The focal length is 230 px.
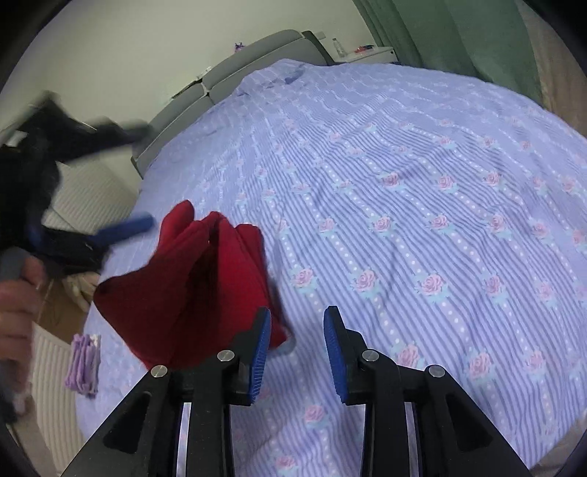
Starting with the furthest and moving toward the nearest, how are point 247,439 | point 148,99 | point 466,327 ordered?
point 148,99
point 247,439
point 466,327

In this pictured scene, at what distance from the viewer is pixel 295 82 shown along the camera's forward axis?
81.2cm

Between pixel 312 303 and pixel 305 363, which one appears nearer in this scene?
pixel 305 363

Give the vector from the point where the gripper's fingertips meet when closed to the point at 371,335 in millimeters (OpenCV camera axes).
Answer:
(59, 28, 36)

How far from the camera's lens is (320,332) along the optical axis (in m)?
0.188

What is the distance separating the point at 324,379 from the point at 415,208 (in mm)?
181

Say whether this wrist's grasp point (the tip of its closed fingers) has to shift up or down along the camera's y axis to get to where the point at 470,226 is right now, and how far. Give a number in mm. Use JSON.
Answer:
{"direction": "up", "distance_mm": 61}

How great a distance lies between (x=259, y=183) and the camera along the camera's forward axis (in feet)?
1.220

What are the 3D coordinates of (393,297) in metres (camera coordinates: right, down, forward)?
(0.080, 0.036, 0.171)

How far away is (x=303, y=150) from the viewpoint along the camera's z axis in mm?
361

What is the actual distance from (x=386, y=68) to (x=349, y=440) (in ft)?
2.681

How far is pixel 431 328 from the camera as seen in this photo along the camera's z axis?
0.464ft

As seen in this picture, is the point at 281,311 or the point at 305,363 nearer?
the point at 305,363

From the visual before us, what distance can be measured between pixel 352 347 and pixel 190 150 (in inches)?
48.77

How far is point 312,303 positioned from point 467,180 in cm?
21.0

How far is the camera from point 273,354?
195mm

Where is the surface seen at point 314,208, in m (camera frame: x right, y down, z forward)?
(0.023, -0.054, 0.271)

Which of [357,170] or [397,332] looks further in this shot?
[357,170]

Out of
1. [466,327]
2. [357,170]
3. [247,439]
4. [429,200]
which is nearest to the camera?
[466,327]

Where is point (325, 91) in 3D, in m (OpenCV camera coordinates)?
(0.084, -0.459, 0.521)

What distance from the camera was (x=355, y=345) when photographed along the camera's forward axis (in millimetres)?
85

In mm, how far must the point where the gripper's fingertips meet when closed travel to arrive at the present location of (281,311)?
93

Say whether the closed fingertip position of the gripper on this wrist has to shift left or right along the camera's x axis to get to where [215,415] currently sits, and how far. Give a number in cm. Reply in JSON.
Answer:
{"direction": "left", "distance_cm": 2.4}

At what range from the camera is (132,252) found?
1.915ft

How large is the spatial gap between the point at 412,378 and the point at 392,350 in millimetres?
94

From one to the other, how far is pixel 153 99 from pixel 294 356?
2.241 metres

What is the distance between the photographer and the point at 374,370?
69mm
